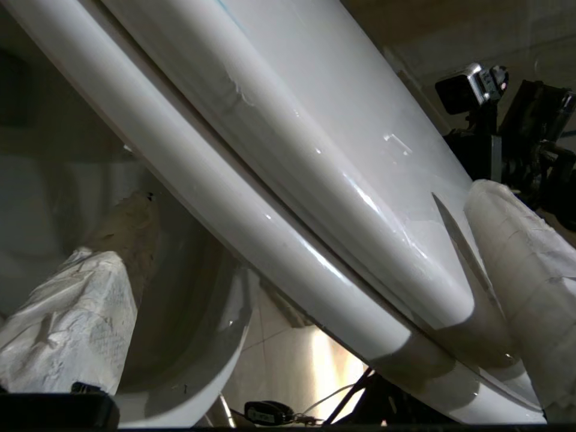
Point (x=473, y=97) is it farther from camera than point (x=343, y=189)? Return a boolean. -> True
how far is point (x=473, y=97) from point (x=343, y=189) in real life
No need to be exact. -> About 14 in.
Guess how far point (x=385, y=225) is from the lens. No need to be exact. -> About 3 in.
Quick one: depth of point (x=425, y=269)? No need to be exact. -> About 3 in.
